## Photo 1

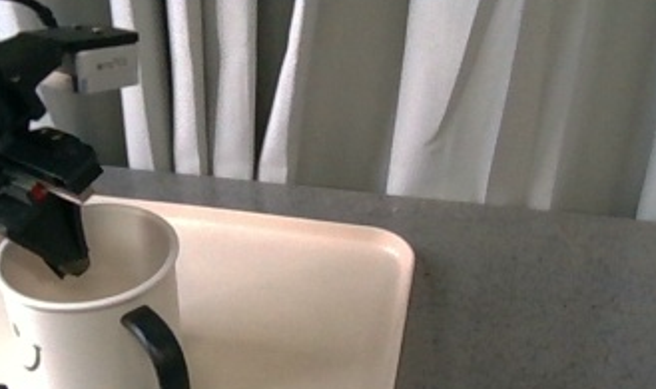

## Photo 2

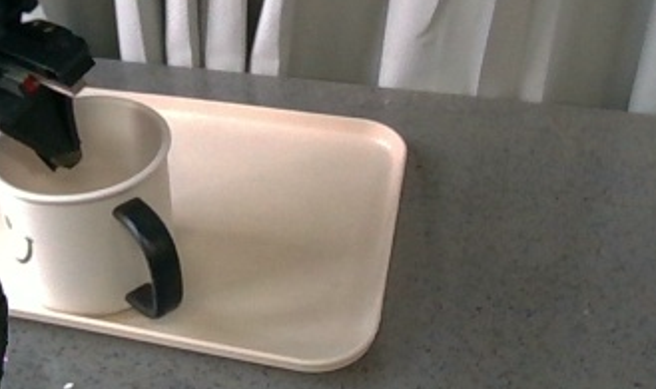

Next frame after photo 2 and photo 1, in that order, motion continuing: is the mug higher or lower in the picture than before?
Lower.
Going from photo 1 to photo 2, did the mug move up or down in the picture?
Up.
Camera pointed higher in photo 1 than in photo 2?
Yes.
